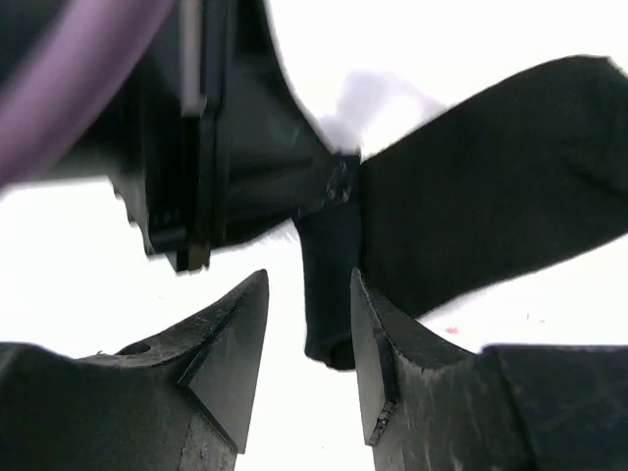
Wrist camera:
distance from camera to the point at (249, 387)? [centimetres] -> Depth: 11.1 centimetres.
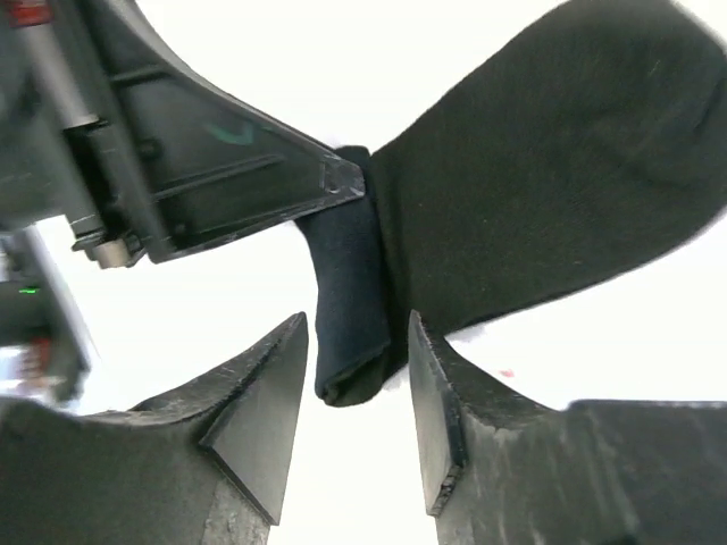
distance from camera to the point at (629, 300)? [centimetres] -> Depth: 14.3 centimetres.
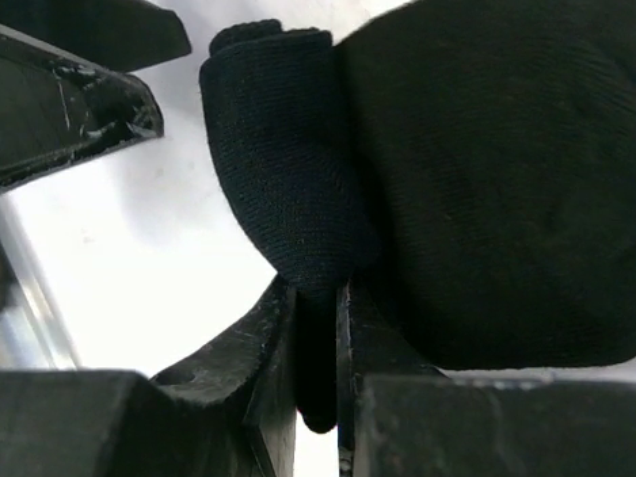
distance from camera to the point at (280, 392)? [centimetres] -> Depth: 7.0 centimetres.
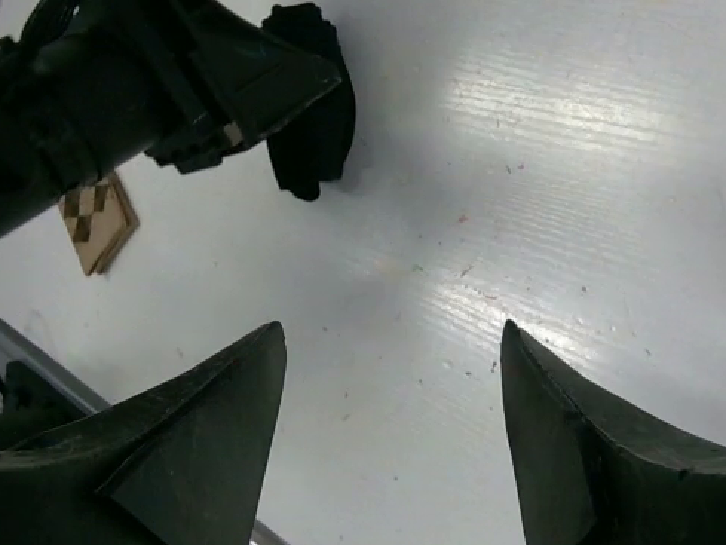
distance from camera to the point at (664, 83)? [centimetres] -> Depth: 24.2 centimetres.
